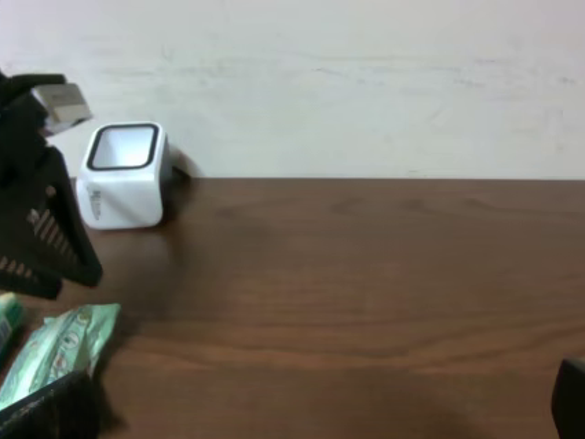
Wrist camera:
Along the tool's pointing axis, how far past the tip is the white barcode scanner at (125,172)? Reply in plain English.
The forward distance from the fingertips along the gripper's pointing direction to the white barcode scanner at (125,172) is 38.6 cm.
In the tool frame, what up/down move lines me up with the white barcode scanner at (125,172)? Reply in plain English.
The up/down move of the end effector in its own frame that lines it up with the white barcode scanner at (125,172) is 5.4 cm down.
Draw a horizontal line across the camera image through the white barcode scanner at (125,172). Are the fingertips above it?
No.
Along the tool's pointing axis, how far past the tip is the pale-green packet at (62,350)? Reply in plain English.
The forward distance from the fingertips along the gripper's pointing direction to the pale-green packet at (62,350) is 17.1 cm.
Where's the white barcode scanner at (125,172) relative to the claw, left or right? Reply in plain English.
In the photo, the white barcode scanner at (125,172) is found to the left of the gripper.
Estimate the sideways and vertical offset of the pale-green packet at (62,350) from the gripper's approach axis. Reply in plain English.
The sideways and vertical offset from the gripper's axis to the pale-green packet at (62,350) is 17.3 cm to the left and 11.8 cm down.
